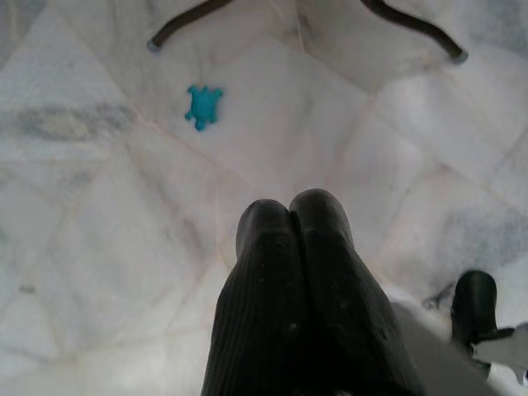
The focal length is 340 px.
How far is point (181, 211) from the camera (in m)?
0.674
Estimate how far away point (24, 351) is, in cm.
68.7
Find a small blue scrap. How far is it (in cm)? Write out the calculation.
Location: (203, 106)
Opposite edges: (201, 130), (206, 86)
Size in the image = sqrt((206 - 201)^2 + (130 - 86)^2) = 44 px
Real size ≈ 9.1 cm
Distance = focal length * real size / size in the image = 340 * 9.1 / 44 = 70.3 cm
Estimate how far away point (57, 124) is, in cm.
71.5
